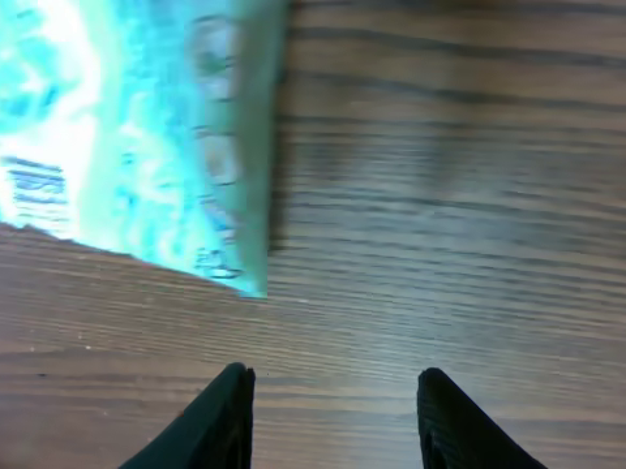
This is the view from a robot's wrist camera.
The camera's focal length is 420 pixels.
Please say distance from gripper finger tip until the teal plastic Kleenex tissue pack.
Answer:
About 8.0 centimetres straight-line.
